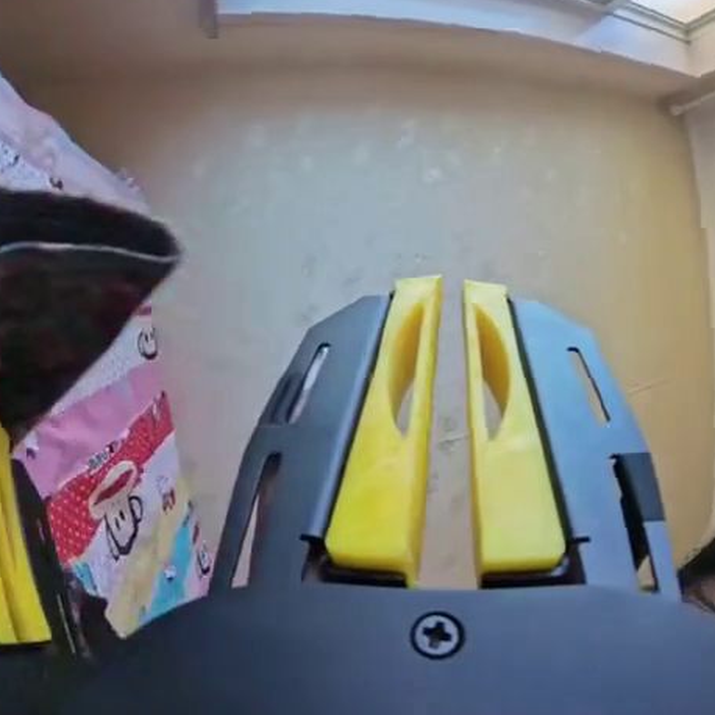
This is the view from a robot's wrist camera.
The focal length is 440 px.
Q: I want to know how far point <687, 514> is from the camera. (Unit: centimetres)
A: 168.9 centimetres
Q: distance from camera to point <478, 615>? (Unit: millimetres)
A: 51 millimetres
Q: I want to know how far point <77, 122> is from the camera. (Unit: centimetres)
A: 97.3 centimetres
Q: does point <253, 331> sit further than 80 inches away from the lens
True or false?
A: false
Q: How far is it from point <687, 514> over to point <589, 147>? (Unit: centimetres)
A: 178.7 centimetres
